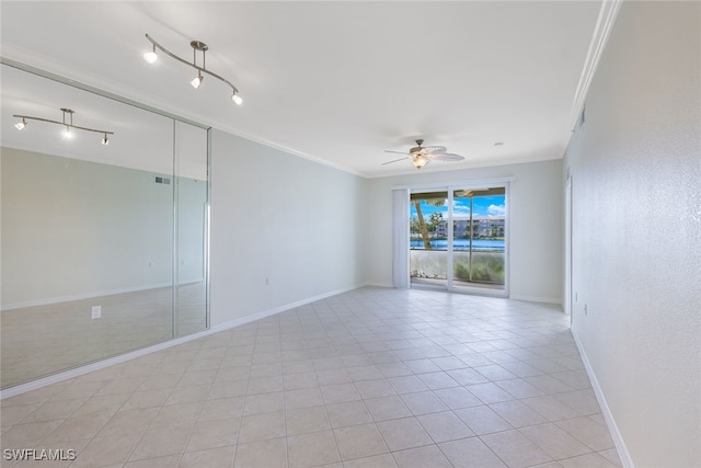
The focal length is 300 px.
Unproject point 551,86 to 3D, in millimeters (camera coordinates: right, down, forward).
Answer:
(1999, -1471, 2984)

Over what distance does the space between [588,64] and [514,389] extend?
284cm

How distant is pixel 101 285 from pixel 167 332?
0.98m

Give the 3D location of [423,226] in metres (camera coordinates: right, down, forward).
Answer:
(1.77, -0.19, 7.31)

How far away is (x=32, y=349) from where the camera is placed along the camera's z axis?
2.94 m

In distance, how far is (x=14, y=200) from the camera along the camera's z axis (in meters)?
2.86

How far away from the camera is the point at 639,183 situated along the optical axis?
1517 millimetres

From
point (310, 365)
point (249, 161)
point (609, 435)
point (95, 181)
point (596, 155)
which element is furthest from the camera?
point (249, 161)

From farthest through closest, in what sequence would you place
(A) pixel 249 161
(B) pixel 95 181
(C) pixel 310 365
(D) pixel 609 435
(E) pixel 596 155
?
(A) pixel 249 161 → (B) pixel 95 181 → (C) pixel 310 365 → (E) pixel 596 155 → (D) pixel 609 435

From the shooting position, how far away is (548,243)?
18.6 feet

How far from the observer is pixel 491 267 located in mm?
6496

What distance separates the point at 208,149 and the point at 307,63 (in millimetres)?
2084

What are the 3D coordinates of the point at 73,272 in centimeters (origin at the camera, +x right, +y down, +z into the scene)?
(-324, 45, 352)

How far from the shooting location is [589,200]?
2740 mm

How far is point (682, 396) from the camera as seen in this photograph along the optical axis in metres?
1.08

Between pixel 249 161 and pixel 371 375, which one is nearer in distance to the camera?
pixel 371 375

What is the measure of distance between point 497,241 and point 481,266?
654 millimetres

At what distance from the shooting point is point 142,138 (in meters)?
3.74

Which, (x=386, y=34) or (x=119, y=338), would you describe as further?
(x=119, y=338)

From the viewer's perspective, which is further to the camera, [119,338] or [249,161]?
[249,161]

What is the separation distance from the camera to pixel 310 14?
2014 mm

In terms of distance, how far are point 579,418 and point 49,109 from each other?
5363 mm

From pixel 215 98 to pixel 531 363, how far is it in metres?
4.35
